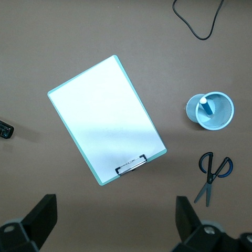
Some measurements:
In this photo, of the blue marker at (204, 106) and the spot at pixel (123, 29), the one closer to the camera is the blue marker at (204, 106).
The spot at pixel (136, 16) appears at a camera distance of 54.6cm.
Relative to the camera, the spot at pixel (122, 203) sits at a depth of 60.4cm.
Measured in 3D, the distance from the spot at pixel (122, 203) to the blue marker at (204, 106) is 36.4cm.
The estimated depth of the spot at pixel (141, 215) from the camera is 60.5cm.
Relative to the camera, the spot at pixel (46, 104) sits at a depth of 58.3cm.
